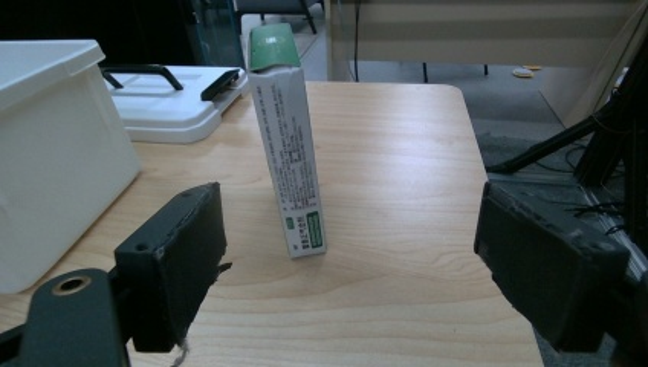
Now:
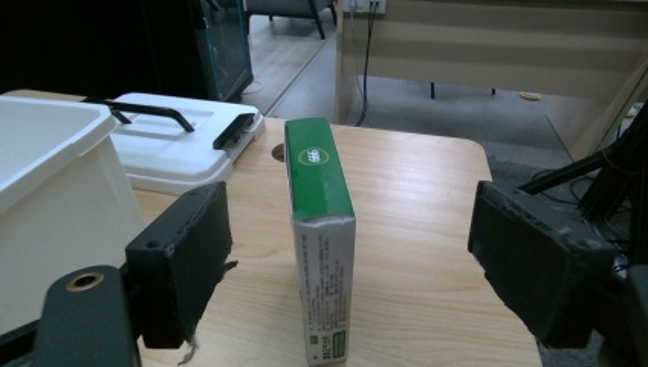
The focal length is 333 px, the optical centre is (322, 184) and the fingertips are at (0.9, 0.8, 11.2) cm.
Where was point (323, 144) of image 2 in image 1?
[281, 34]
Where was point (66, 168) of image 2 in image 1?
[59, 86]
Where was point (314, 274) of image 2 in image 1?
[275, 136]
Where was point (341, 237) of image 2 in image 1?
[292, 89]
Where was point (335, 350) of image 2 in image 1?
[312, 238]
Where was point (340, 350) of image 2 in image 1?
[317, 238]
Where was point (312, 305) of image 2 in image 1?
[280, 176]
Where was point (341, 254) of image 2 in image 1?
[295, 110]
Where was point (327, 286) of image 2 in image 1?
[290, 151]
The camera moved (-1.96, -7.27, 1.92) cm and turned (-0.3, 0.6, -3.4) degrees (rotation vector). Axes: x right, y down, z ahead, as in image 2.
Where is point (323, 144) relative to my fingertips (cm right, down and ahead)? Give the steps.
Match in image 1: (281, 34)
Lens distortion: small
Without the rotation = (281, 34) rotated by (0.3, -0.6, 3.4) degrees = (286, 29)
Parallax in y = 29 − 144 = -115 px
Pixels from centre = 29 − 184 = -155 px
Depth = (focal length × move down − pixels from centre × move ahead) ÷ parallax = (333 × (-7.27) − (-155) × 1.92) ÷ (-115) = (-2420.91 − (-297.6)) ÷ (-115) = -2123.31 ÷ (-115) = 18.5 cm
Right of the camera = (x − centre x) × depth ÷ focal length = (323 − 322) × 18.5 ÷ 333 = 0.1 cm
Down from the camera = (y − centre y) × depth ÷ focal length = (144 − 184) × 18.5 ÷ 333 = -2.2 cm
From the fingertips = (right, down, depth) − fingertips = (0.1, -2.2, 18.5) − (0.9, 0.8, 11.2) = (-0.8, -3.0, 7.3) cm
Is that point where the fingertips would close? no
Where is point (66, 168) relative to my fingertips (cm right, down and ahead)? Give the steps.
Match in image 1: (59, 86)
Lens distortion: small
Without the rotation = (59, 86) rotated by (0.3, -0.6, 3.4) degrees = (59, 68)
Parallax in y = 68 − 168 = -100 px
Pixels from centre = 68 − 184 = -116 px
Depth = (focal length × move down − pixels from centre × move ahead) ÷ parallax = (333 × (-7.27) − (-116) × 1.92) ÷ (-100) = (-2420.91 − (-222.72)) ÷ (-100) = -2198.19 ÷ (-100) = 22.0 cm
Right of the camera ≈ -17.1 cm
Down from the camera ≈ -1.0 cm
From the fingertips = (right, down, depth) − fingertips = (-17.1, -1.0, 22.0) − (0.9, 0.8, 11.2) = (-18.0, -1.8, 10.8) cm
Is that point where the fingertips would close? no
